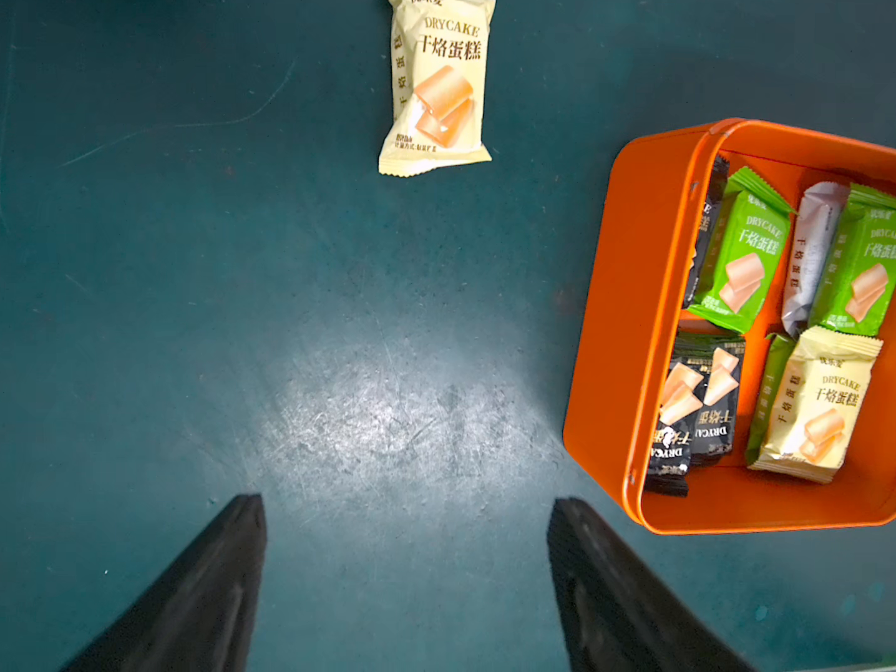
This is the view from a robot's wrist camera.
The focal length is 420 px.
Operator: To widen the gap between the green packet located at (x=879, y=221) and the cream packet located at (x=442, y=20) by moving only the cream packet located at (x=442, y=20), should it be shoved left or right in the image?
[a] left
[b] right
Robot: [a]
Operator: In normalised coordinates running from -1 at the left edge to +1 at the right edge, is the green packet located at (x=879, y=221)'s horizontal coordinate positive or negative?
[a] negative
[b] positive
Robot: [b]
